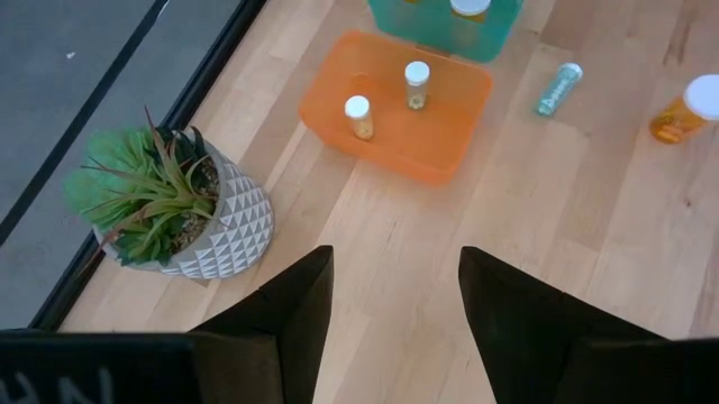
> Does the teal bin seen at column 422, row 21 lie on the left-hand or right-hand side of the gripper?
Right
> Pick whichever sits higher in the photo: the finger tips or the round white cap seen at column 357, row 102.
The round white cap seen at column 357, row 102
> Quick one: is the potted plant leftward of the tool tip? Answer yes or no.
Yes
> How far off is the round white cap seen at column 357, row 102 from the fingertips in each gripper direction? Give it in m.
0.017 m left, then 0.026 m up, then 0.312 m forward
